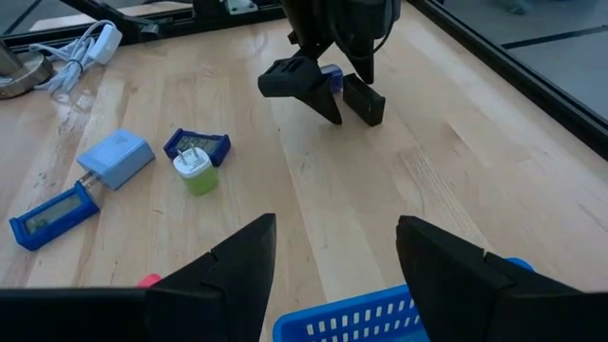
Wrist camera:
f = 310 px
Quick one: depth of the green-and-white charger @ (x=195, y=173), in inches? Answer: about 11.0 inches
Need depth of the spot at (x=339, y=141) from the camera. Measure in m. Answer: about 0.336 metres
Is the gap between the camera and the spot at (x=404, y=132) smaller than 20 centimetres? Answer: no
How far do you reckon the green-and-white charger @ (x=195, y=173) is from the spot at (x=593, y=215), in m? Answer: about 0.345 metres
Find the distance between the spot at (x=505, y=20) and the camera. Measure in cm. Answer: about 233.2 centimetres
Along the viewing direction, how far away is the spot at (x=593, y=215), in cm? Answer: about 25.6 centimetres
